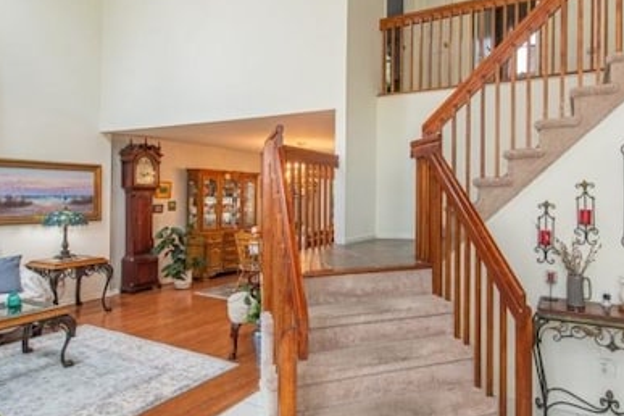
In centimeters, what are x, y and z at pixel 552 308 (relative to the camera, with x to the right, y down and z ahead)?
(165, 69, 263)

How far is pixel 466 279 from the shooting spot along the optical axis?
2.49m

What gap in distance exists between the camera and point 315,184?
3.74 m

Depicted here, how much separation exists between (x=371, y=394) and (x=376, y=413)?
0.14 m

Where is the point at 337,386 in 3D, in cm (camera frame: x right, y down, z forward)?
(16, 96, 229)

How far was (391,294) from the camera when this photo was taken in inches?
114

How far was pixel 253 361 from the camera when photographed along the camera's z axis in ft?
13.5

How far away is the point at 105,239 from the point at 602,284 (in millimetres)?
6625

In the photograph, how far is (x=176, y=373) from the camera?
391cm

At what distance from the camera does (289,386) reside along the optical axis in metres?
1.80

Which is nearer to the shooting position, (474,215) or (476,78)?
(474,215)

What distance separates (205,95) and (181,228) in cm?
324

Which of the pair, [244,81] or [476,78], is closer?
[476,78]

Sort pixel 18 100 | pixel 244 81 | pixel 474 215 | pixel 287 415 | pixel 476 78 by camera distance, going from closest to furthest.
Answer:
pixel 287 415 < pixel 474 215 < pixel 476 78 < pixel 244 81 < pixel 18 100

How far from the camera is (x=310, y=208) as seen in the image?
369 centimetres

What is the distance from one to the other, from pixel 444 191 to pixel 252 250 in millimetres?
3420

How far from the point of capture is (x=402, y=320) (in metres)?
2.63

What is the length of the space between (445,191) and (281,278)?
1234 millimetres

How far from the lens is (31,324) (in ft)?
14.7

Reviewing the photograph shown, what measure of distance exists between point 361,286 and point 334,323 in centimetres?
41

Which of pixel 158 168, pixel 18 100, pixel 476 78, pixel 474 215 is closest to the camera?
pixel 474 215

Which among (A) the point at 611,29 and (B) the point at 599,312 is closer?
(B) the point at 599,312

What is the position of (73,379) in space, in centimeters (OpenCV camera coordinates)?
(-193, 143, 392)
